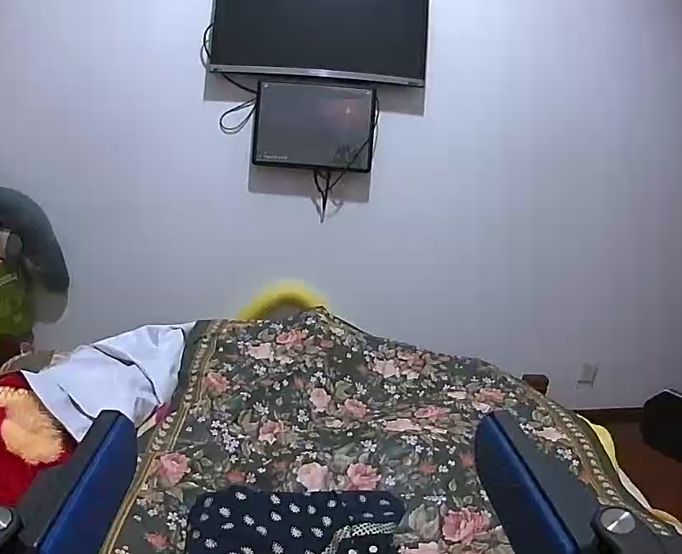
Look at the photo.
Query: How far do you reckon the smaller screen at pixel [314, 126] is from the point at [430, 287]? (in m) Digits only.
Result: 0.71
Query: Tell me which of the point at [586, 214] and the black television at pixel [320, 20] sits nearer to the lens.
Result: black television at pixel [320, 20]
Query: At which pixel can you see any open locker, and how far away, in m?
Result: Not in frame
Query: Please report the distance between the lens and the white cloth. (in m) Digits only.
Result: 0.84
